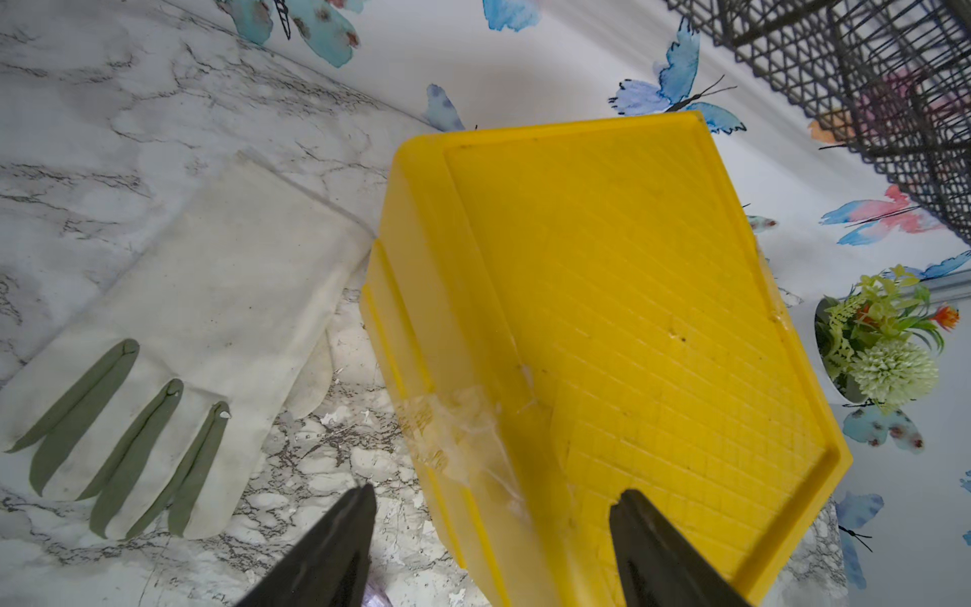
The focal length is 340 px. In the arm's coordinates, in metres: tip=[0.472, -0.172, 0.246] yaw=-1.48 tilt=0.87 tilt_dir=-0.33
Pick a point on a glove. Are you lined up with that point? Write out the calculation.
Glove: at (167, 376)
Spot straight below the gripper: (373, 449)
Offset right in the picture ≈ -0.144 m
Offset up in the picture ≈ 0.048 m
Picture right, in the arm's axes = (cos(yaw), sin(yaw)) = (cos(-1.48), sin(-1.48)) = (0.091, -0.996)
Picture up, in the arm's axes = (-sin(yaw), cos(yaw)) = (0.996, 0.091)
Move = offset right × picture right + offset up × picture up = -0.144 × (0.091, -0.996) + 0.048 × (0.996, 0.091) = (0.035, 0.148) m
New position = tip + move = (0.472, -0.172) + (0.035, 0.148) = (0.507, -0.024) m
Distance to move = √(0.035² + 0.148²) = 0.152 m
Lined up (within 0.02 m)? 0.152 ≥ 0.02, so no
